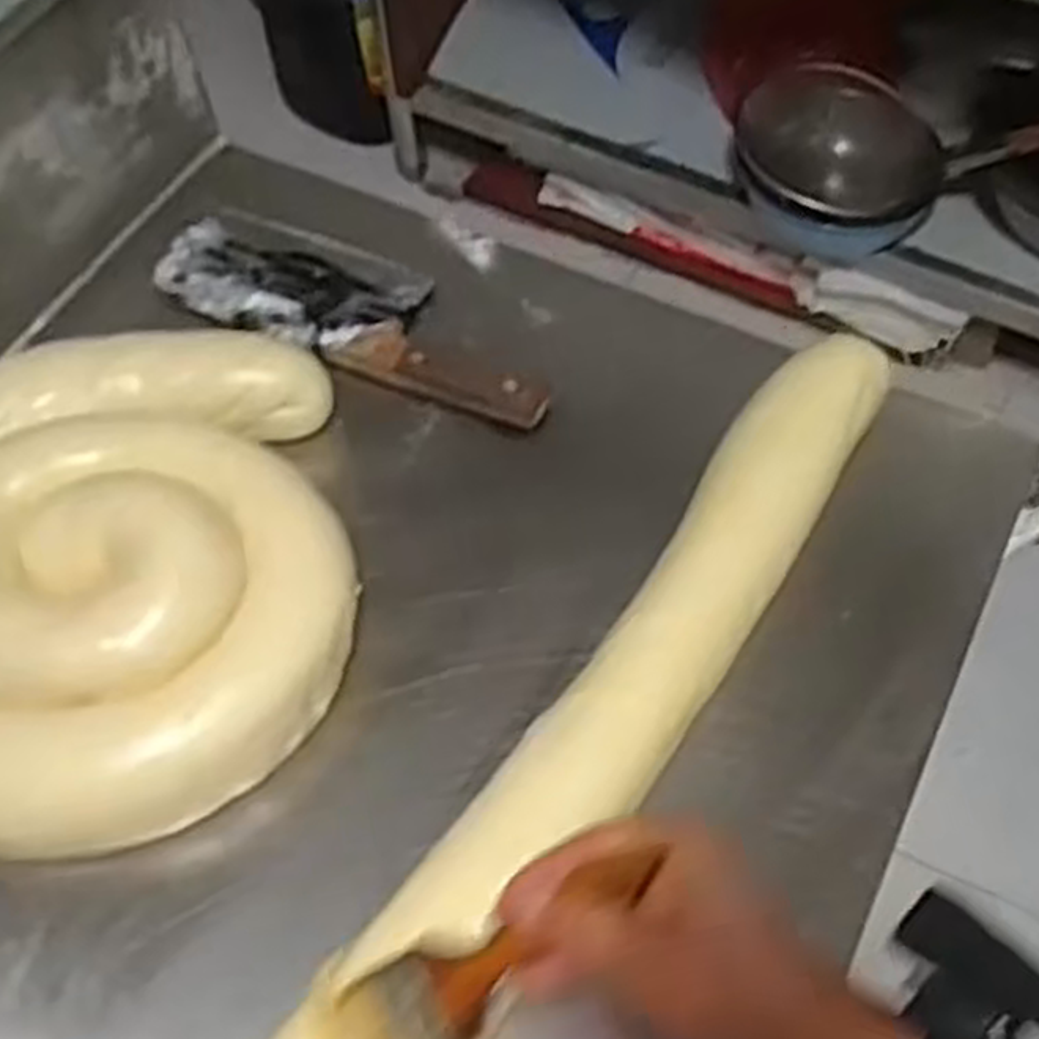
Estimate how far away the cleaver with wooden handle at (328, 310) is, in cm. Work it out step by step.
Endpoints: (162, 255), (550, 400)
Real span ≈ 26.0 cm
Span in pixels = √((550 − 162)² + (400 − 255)²) = 414 px
Focal length ≈ 1220 px
Distance = focal length × real span / span in pixels = 1220 × 26.0 / 414 = 76.6 cm
